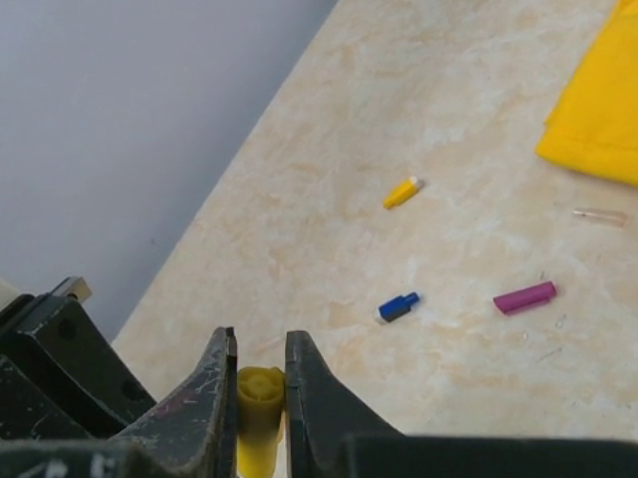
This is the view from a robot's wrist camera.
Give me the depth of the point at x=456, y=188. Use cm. 49 cm
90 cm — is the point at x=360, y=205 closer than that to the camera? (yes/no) yes
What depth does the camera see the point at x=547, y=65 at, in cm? 50 cm
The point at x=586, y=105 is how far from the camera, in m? 0.42 m
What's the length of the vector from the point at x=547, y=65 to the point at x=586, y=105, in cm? 10 cm
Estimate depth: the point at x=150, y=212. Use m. 0.76 m
